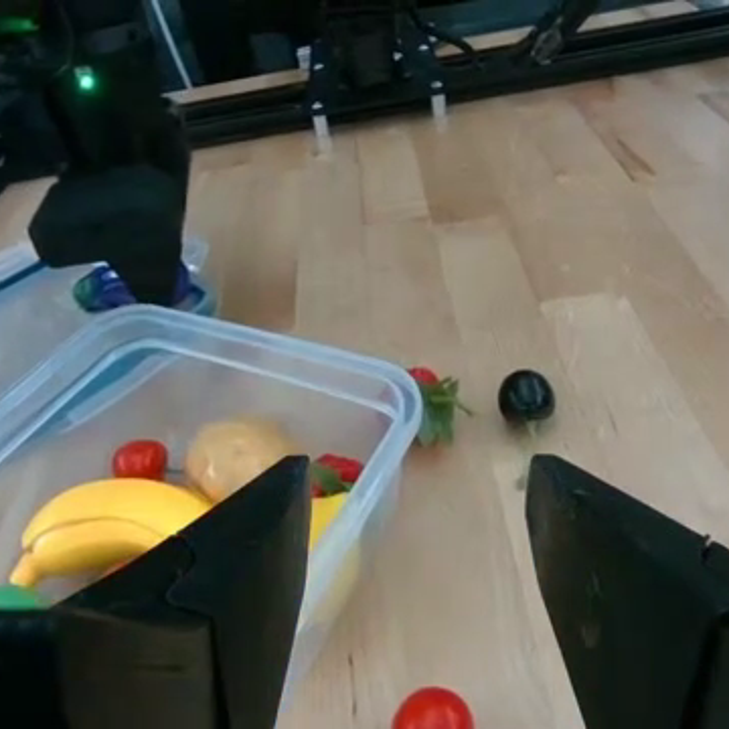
- If the gripper stays where it is, which is farther from its fingertips, the strawberry at (442,403) or the tupperware at (163,371)?
(a) the strawberry
(b) the tupperware
- b
- Which side of the image would the banana at (112,517) move toward on its way to the strawberry at (442,403), the left or the right?
(a) right
(b) left
- a
- Does the strawberry at (442,403) need to move down or up in the image so that it reaches the banana at (112,517)?
(a) up
(b) down
- b
